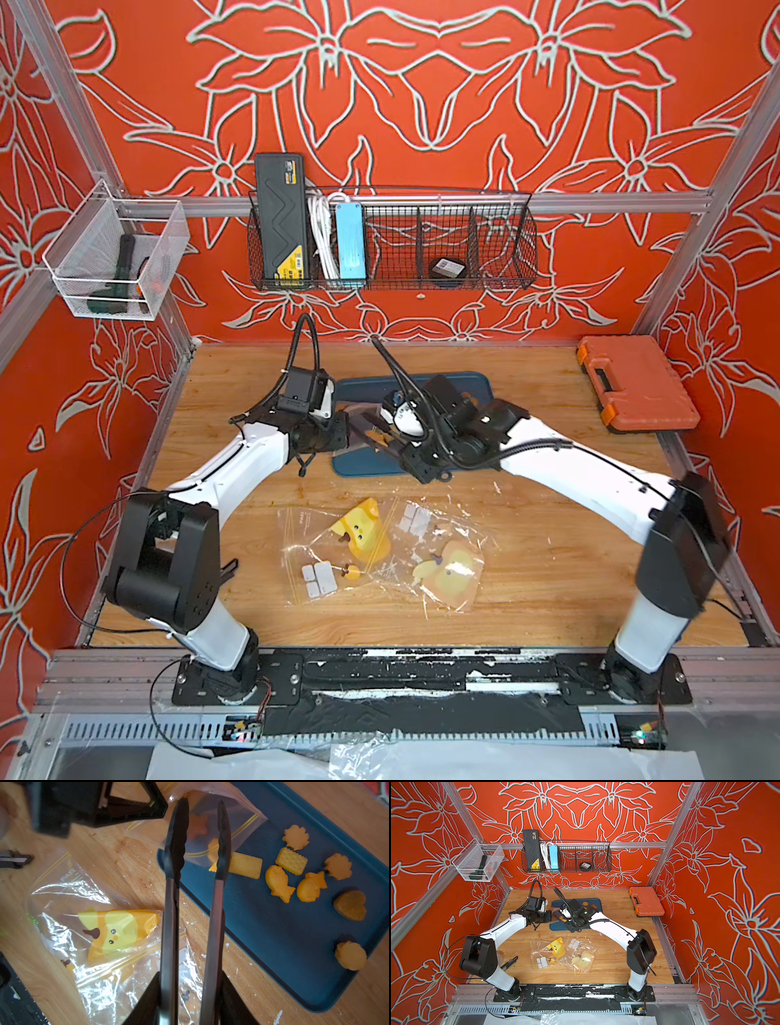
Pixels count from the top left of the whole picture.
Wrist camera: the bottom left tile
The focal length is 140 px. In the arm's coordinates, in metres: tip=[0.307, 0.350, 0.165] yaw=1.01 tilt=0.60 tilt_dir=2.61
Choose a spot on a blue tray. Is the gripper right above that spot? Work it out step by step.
Blue tray: at (274, 950)
Going straight down, the gripper lands at: (193, 943)
Gap right in the picture ≈ 0.141 m
Gap up in the picture ≈ -0.008 m
Picture right, in the arm's axes = (cos(yaw), sin(yaw)) = (cos(1.01), sin(1.01)) = (0.532, 0.847)
Picture up, in the arm's axes = (-sin(yaw), cos(yaw)) = (-0.847, 0.532)
Move = gap right × picture right + gap up × picture up = 0.141 × (0.532, 0.847) + (-0.008) × (-0.847, 0.532) = (0.082, 0.115) m
Goal = tip + move = (0.307, 0.350) + (0.082, 0.115) = (0.389, 0.465) m
Distance to move = √(0.082² + 0.115²) = 0.141 m
Lined up (within 0.02 m)? 0.141 ≥ 0.02, so no
